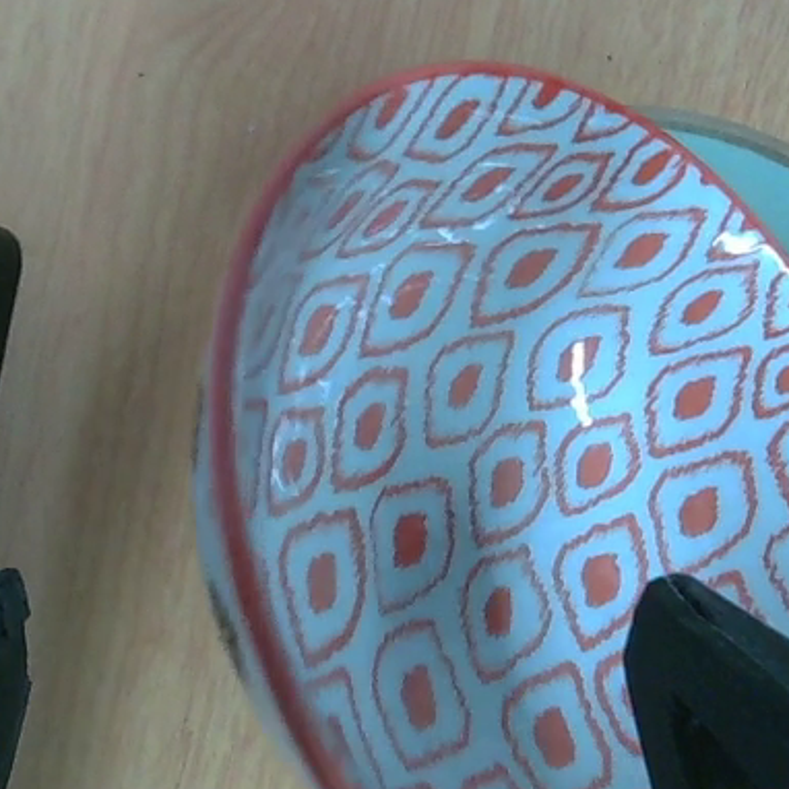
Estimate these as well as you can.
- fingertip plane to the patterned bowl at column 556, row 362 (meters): 0.058
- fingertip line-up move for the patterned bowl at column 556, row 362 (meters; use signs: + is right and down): [0.041, -0.003]
